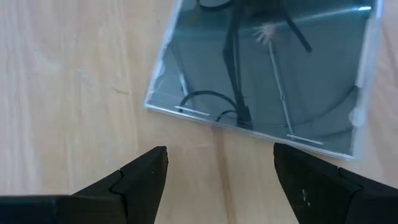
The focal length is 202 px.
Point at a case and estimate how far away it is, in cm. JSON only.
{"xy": [267, 68], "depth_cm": 13.3}
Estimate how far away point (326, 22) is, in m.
0.137
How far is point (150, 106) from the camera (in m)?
0.136
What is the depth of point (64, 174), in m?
0.131
